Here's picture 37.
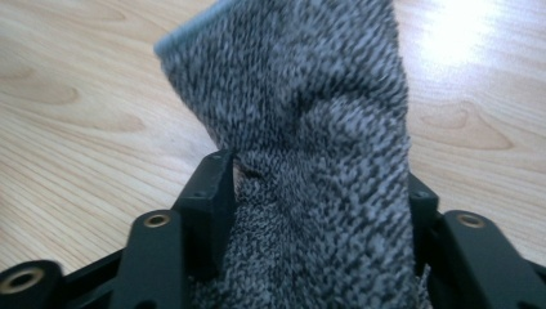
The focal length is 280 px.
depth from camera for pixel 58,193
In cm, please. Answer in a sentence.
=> That's 13.3 cm.
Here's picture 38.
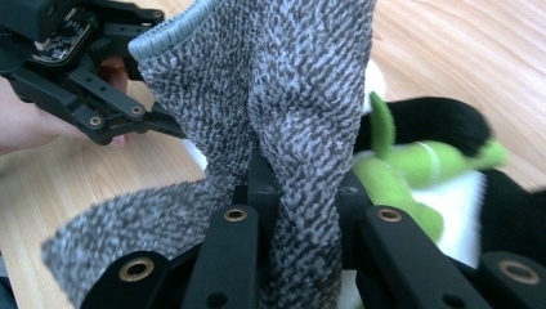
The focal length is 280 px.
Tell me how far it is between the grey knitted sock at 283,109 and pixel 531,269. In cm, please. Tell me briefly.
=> roughly 6.5 cm
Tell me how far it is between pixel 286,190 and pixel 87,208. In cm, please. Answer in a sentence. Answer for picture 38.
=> I get 26.8 cm.
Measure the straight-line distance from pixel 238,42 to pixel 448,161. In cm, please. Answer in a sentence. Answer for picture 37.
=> They're about 10.3 cm apart.
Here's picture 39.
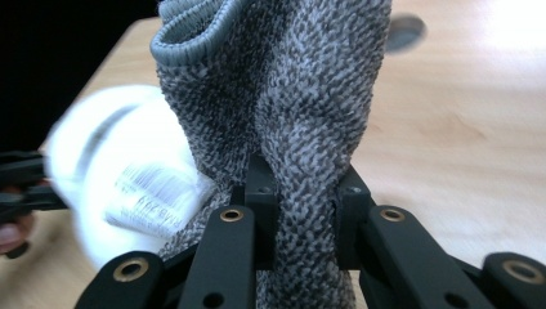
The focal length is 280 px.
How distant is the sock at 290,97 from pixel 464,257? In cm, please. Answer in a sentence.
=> That's roughly 15.4 cm.
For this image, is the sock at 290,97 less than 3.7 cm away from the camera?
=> no
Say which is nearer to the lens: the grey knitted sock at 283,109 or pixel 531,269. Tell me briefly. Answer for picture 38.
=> Pixel 531,269, I think.
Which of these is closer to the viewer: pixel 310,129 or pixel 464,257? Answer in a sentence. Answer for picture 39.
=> Pixel 310,129 is nearer.
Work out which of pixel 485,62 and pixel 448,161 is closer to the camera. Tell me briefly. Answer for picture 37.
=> pixel 448,161
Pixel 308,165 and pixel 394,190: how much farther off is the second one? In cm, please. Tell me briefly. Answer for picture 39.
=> Around 11.9 cm deeper.
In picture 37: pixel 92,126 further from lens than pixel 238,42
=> yes
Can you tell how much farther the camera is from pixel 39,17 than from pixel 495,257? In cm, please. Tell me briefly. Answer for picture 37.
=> 14.3 cm more distance.
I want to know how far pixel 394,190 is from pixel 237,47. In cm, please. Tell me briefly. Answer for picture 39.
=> Somewhere around 15.9 cm.
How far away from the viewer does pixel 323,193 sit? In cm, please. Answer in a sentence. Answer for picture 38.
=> It's about 7.5 cm away.
